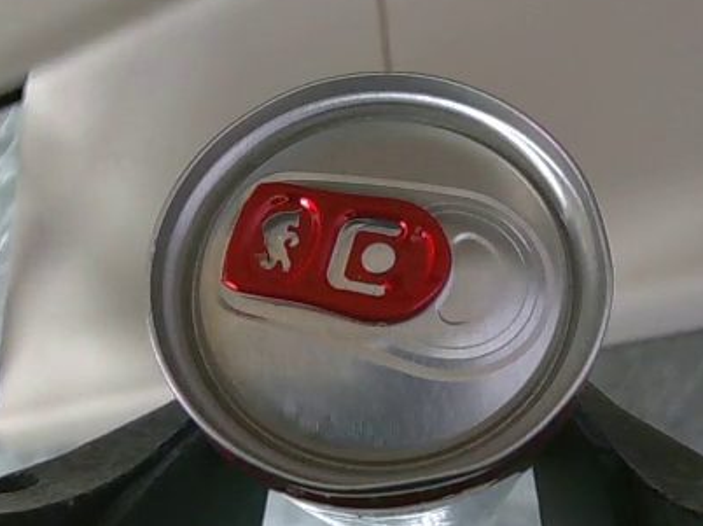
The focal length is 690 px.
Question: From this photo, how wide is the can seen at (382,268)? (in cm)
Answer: roughly 6.1 centimeters

